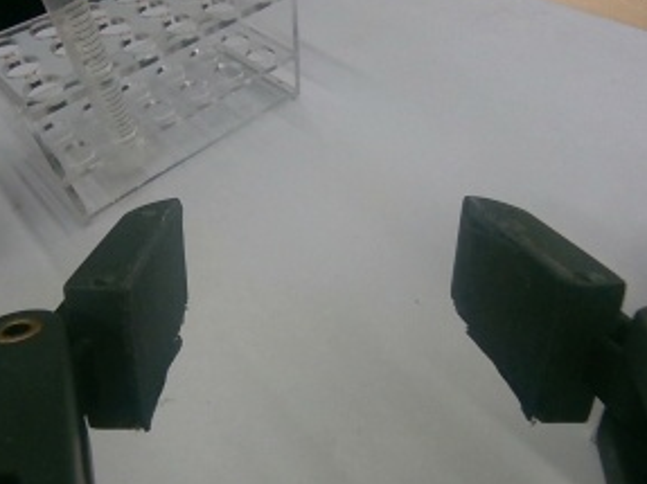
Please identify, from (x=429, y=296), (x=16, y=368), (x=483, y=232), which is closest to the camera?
(x=16, y=368)

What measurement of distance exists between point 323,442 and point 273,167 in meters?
0.149

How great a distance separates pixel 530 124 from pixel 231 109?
177 mm

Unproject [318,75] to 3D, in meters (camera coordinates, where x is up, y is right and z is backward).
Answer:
(0.111, -0.003, -0.326)

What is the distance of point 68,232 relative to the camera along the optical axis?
0.242 meters

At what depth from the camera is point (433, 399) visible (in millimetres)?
190

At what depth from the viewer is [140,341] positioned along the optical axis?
0.074 m

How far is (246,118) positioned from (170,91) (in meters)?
0.052

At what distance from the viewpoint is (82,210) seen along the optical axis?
0.784 feet

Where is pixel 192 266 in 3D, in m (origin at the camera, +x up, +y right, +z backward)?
(-0.012, -0.062, -0.229)

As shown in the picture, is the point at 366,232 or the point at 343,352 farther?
the point at 366,232

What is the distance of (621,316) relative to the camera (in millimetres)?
76

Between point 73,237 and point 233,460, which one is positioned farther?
point 73,237

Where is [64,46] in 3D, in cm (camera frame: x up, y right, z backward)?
(8.4, -11.1, -20.1)

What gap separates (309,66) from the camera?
1.092 ft

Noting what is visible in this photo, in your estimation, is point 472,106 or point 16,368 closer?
point 16,368

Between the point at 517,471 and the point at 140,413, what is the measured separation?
14.7 centimetres

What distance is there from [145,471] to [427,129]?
0.743 feet

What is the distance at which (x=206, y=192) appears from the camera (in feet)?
0.849

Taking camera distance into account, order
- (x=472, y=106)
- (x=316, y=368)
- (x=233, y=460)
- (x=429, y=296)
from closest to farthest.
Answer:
(x=233, y=460), (x=316, y=368), (x=429, y=296), (x=472, y=106)

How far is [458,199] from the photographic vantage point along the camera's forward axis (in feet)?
0.836

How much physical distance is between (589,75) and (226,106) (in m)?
0.230

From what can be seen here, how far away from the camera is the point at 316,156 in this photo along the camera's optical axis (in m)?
0.276
